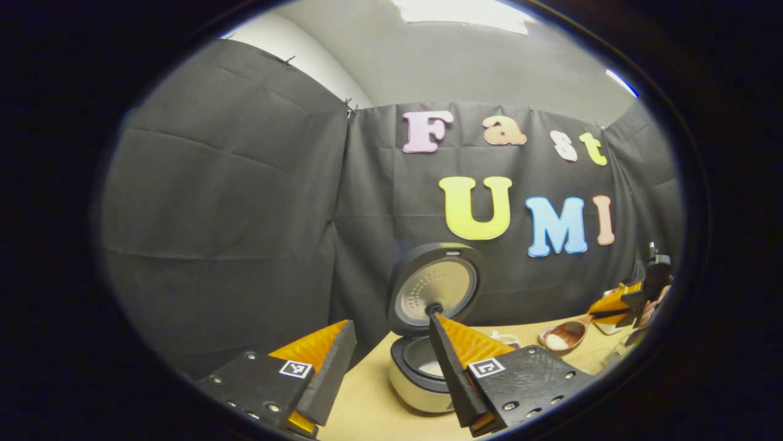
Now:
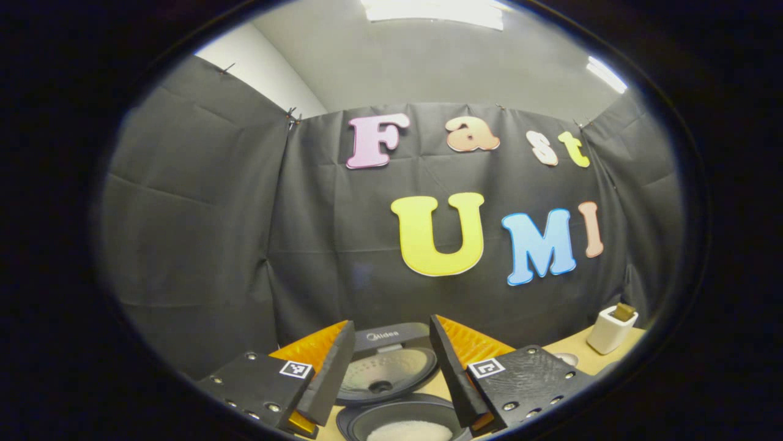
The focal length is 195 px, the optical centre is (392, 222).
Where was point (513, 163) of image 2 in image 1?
[538, 157]
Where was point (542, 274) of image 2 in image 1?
[557, 251]
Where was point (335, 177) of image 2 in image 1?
[394, 158]
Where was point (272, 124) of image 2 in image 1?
[334, 112]
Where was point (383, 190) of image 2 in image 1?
[432, 171]
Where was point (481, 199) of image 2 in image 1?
[509, 183]
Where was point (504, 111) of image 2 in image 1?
[533, 112]
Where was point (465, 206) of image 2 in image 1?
[496, 187]
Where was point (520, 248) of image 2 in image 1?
[540, 226]
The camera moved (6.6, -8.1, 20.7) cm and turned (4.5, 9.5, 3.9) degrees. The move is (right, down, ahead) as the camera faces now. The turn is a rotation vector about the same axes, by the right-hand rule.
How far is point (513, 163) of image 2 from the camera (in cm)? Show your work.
Match in image 1: (538, 157)
Lens distortion: too large to triangulate
Depth ~ 72.5 cm
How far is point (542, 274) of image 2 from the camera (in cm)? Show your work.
Match in image 1: (557, 251)
Lens distortion: too large to triangulate
Depth ~ 59.1 cm
